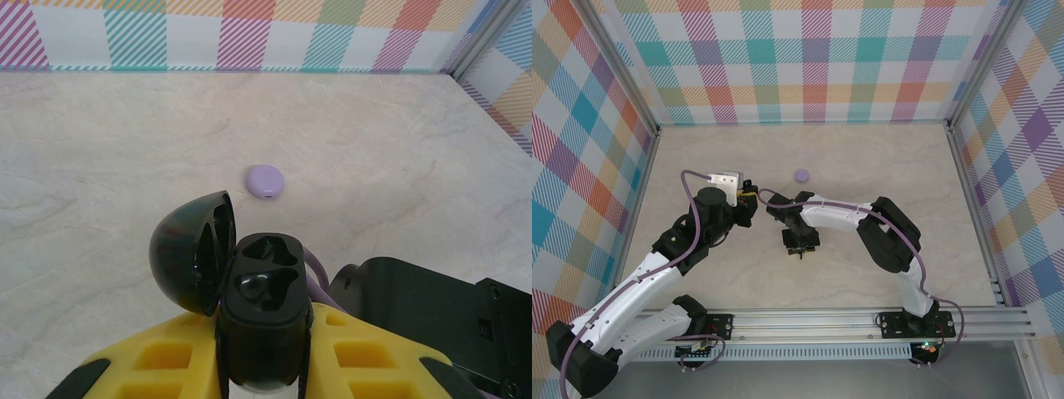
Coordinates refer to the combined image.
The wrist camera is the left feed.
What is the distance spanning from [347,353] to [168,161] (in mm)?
393

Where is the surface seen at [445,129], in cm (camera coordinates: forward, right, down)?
(61.4, 34.9, -13.4)

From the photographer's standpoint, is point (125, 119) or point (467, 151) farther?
point (467, 151)

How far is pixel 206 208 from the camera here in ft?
0.266

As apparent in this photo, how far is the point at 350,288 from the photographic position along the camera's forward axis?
0.151 meters

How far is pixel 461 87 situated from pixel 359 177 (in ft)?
1.497

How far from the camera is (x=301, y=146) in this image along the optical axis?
0.497 metres

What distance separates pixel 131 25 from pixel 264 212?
35.2 cm

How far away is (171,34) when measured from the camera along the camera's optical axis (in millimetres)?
518

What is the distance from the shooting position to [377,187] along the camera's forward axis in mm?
481

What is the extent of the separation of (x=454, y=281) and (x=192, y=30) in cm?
53.1

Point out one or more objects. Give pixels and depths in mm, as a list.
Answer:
- round lilac case (266,180): 418 mm
- open glossy black charging case (266,287): 80 mm

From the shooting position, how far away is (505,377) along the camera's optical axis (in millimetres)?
115

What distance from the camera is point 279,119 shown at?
0.525 m

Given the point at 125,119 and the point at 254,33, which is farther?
the point at 254,33

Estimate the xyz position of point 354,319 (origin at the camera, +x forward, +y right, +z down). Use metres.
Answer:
(0.075, 0.022, 0.028)

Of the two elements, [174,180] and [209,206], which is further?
[174,180]

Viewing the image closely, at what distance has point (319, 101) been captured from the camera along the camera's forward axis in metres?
0.578
